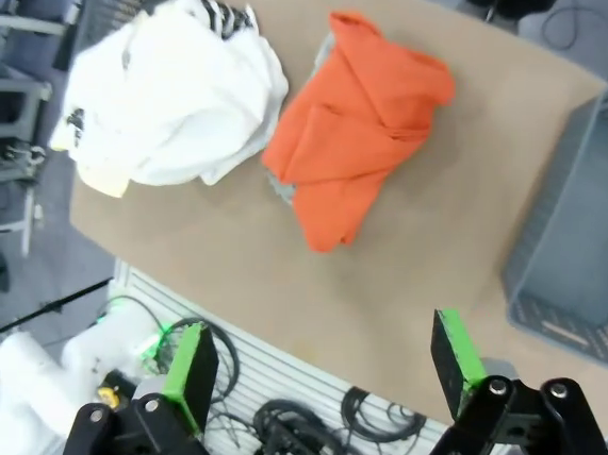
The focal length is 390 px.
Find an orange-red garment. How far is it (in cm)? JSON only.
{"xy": [357, 121], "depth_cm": 45.6}
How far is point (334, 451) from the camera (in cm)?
78.9
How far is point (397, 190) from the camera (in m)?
0.538
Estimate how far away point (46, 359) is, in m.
0.577
